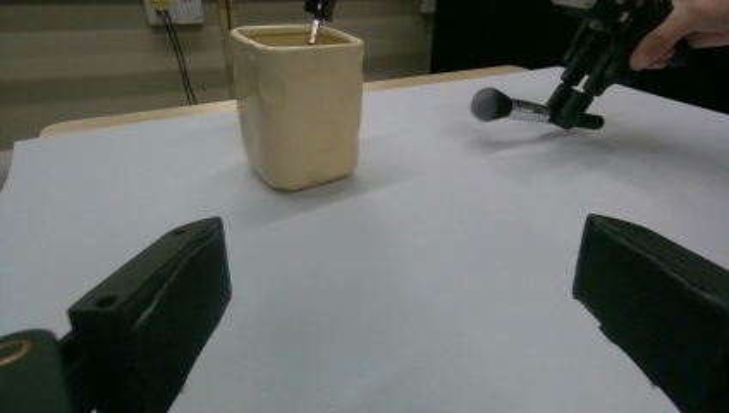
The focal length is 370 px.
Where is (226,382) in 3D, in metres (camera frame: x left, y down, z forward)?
(0.063, 0.080, 0.168)

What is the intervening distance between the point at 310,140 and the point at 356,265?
0.329 ft

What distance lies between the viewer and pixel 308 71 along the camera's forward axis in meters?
0.245

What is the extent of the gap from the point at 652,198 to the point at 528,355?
0.755 feet

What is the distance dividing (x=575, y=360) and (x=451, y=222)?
11.9cm

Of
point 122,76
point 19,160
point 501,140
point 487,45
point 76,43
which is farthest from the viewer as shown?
point 487,45

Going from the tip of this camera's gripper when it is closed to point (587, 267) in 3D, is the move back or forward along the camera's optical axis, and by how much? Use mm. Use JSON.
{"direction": "back", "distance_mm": 25}

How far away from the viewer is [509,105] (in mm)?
372

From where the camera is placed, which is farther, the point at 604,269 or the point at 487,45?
the point at 487,45

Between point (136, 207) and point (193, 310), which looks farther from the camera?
point (136, 207)

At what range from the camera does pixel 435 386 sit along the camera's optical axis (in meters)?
0.172

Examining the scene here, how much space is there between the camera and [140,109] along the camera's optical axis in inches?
51.95

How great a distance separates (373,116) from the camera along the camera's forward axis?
0.442 m

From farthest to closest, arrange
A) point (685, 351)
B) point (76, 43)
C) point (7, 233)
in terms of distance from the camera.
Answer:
point (76, 43) → point (7, 233) → point (685, 351)

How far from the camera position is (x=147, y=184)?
296mm

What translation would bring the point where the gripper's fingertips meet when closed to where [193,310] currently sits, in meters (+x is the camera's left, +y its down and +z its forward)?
(0.044, 0.013, -0.040)

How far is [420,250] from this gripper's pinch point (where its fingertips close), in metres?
0.141

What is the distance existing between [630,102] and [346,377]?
0.593 metres

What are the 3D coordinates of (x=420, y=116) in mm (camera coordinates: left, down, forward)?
(-66, -109, 450)

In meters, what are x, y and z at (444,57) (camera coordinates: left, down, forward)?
(-0.315, -0.592, 1.482)

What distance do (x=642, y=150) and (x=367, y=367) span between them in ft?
1.331

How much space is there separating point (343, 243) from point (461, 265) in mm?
79

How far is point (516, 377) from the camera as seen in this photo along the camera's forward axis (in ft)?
0.583

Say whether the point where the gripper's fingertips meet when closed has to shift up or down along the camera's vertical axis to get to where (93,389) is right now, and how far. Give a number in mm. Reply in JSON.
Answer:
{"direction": "down", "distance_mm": 21}

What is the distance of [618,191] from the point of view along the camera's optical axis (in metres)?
0.330

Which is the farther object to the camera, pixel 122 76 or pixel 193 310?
pixel 122 76

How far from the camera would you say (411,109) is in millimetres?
471
